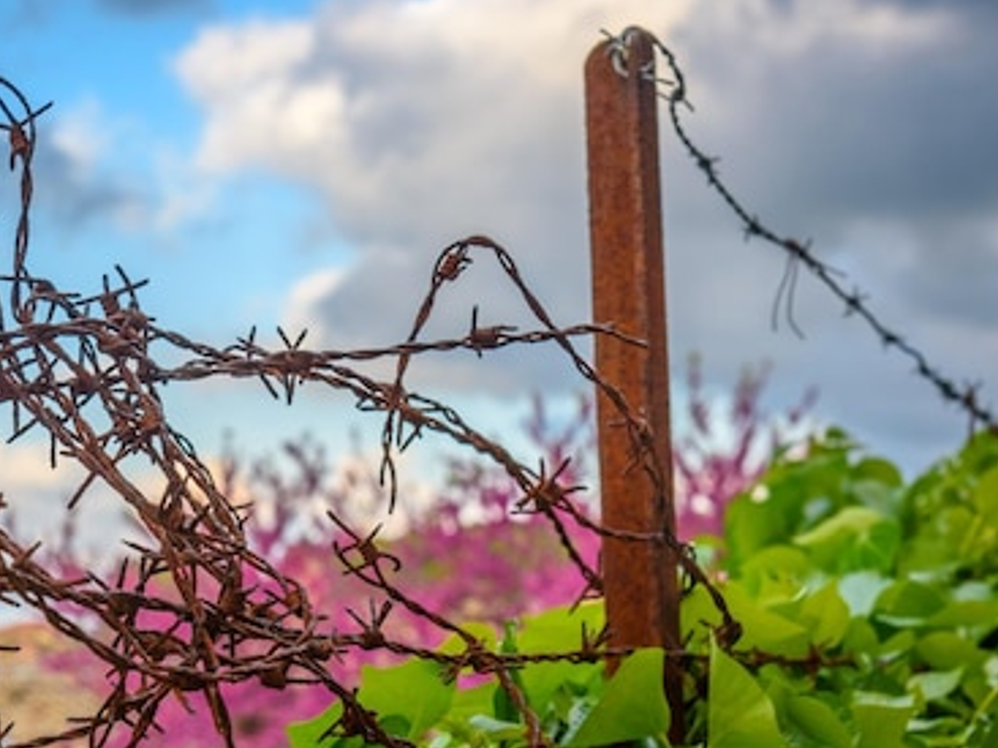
Could you tell me the width of the rusty metal post at (621, 357)? Reply in plain English.
Answer: Around 0.04 meters, I'd say.
What's the camera's distance to the rusty metal post at (621, 357)? Reply in plain English.
Answer: The depth is 1.62 meters.
